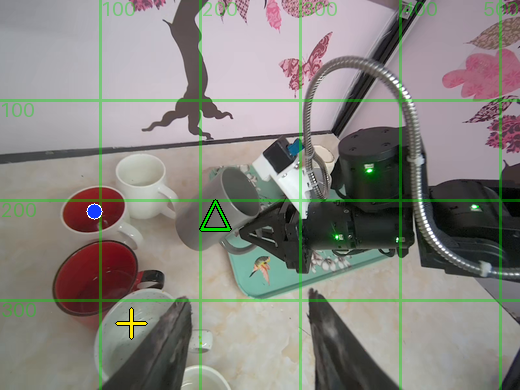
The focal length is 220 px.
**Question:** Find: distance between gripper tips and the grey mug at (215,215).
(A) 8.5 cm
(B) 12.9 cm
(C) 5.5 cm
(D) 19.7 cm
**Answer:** D

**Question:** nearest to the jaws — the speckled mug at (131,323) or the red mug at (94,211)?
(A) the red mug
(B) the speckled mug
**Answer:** B

